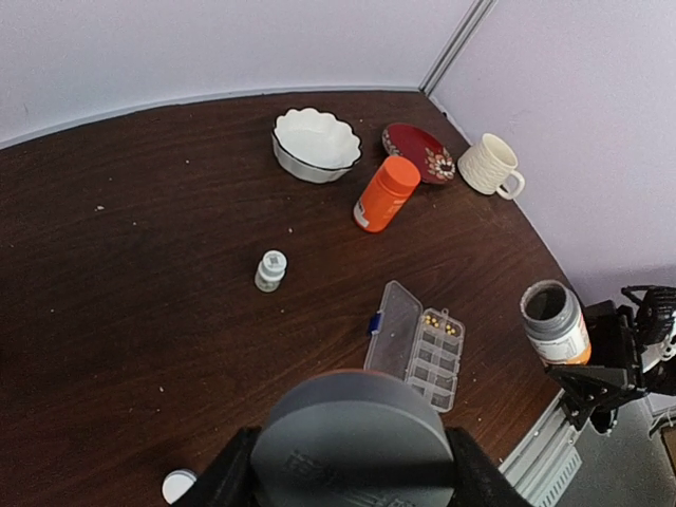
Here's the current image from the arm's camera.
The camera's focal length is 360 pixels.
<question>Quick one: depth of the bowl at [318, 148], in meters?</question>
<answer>Maybe 0.539 m.</answer>
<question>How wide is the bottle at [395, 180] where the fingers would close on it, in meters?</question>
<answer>About 0.050 m.</answer>
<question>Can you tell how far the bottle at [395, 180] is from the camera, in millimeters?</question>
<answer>I'd say 420 mm.</answer>
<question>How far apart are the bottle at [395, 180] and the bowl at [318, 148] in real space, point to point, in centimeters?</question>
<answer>approx 17.7 cm</answer>
